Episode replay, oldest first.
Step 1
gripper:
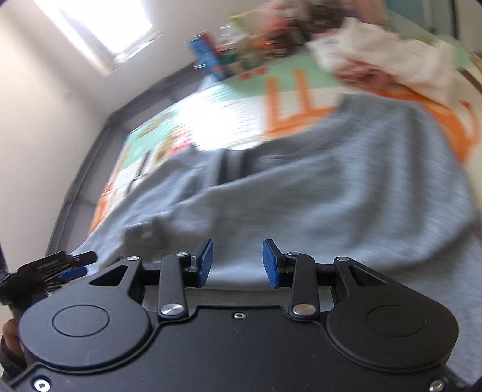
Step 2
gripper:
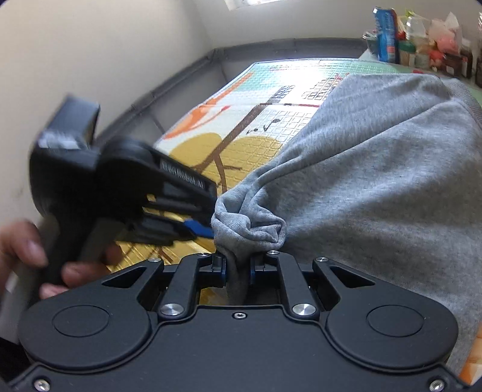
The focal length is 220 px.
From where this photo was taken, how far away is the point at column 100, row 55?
91 cm

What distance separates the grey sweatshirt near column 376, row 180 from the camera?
15 cm

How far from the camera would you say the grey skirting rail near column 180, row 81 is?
140 cm

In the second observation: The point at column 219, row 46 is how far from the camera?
154 cm

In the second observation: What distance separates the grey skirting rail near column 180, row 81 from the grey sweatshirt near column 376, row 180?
156 cm

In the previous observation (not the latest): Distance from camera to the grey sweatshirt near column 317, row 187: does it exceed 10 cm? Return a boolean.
true

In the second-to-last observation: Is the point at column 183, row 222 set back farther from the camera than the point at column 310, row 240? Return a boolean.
true

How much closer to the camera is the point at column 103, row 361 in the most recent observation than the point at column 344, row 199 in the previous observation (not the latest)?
22 cm

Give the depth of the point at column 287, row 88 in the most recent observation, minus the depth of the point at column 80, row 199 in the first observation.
-79 cm

